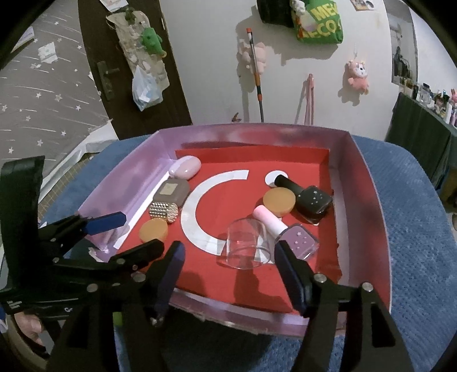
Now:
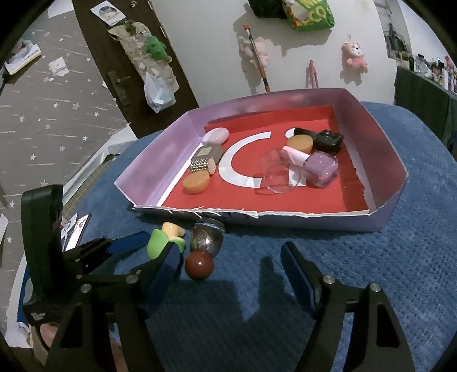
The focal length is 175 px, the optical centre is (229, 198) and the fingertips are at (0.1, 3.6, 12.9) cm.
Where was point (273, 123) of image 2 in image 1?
[254, 159]
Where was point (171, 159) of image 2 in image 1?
[139, 182]
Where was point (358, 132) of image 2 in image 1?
[351, 190]
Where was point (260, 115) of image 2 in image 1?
[241, 148]
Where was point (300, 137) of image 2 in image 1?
[281, 192]
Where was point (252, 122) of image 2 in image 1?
[230, 155]
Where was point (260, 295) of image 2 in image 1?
out of view
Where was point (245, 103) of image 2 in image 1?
[226, 129]
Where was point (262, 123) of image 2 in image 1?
[241, 157]
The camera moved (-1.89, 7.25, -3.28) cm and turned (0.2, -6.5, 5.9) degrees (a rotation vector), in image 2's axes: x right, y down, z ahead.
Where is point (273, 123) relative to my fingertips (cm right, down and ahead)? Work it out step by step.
Match in image 1: (254, 159)
Lens distortion: too large to triangulate
Estimated depth ≈ 29.2 cm
Right of the camera ≈ 8.0 cm
Down from the camera ≈ -13.8 cm
Offset = (right, down, depth) - fingertips = (8.0, -13.8, 29.2) - (0.1, 3.6, 12.9) = (7.9, -17.4, 16.3) cm
Would closing now pinch that exact spot? no
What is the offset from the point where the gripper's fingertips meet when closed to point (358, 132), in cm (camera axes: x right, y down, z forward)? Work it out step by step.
Match in image 1: (351, 190)
Lens distortion: too large to triangulate
Estimated depth ≈ 17.4 cm
Right of the camera ≈ 17.3 cm
Down from the camera ≈ -8.8 cm
Offset = (right, down, depth) - fingertips = (17.3, -8.8, 17.4) - (0.1, 3.6, 12.9) = (17.2, -12.4, 4.5) cm
Would closing now pinch that exact spot? no
